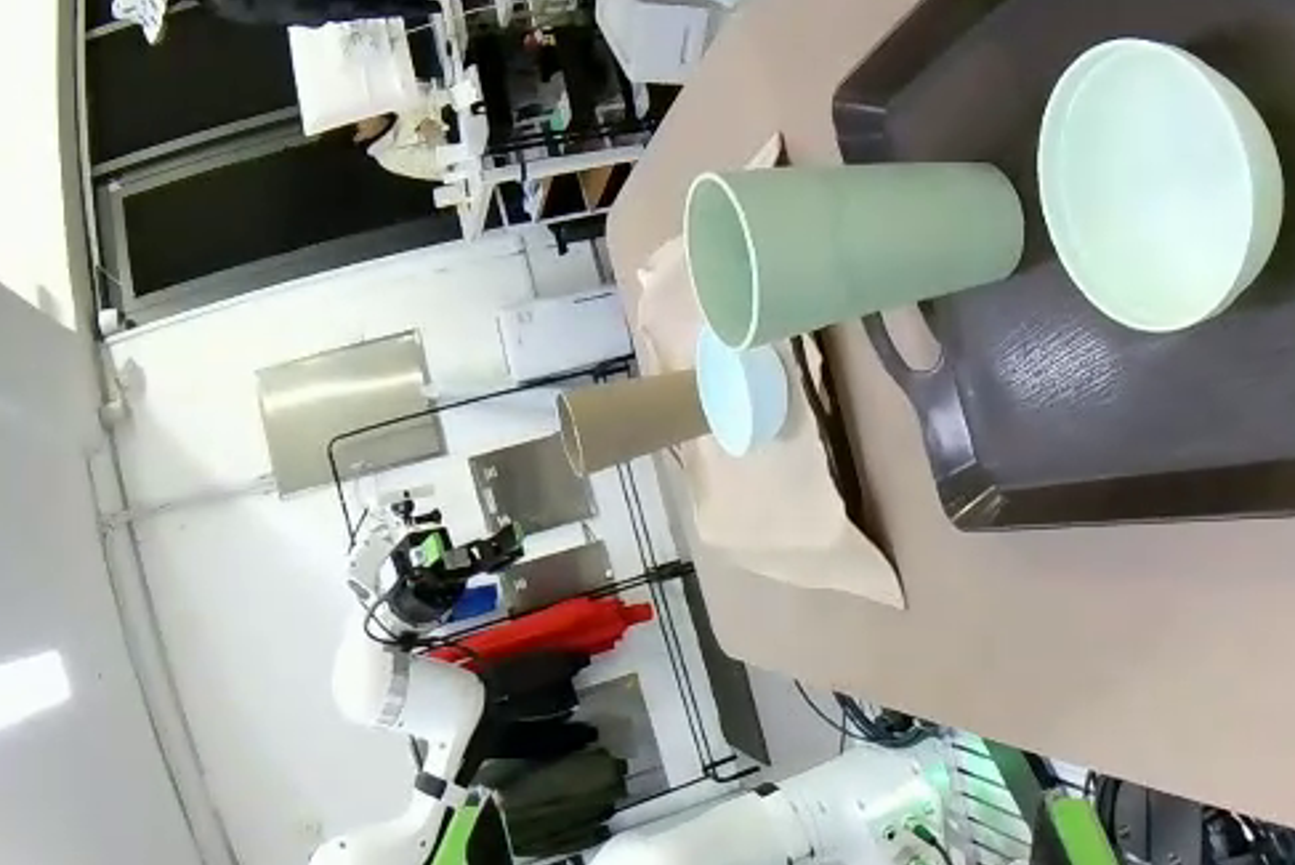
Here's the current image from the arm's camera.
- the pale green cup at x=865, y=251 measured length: 6.9 inches
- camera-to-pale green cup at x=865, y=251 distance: 16.8 inches
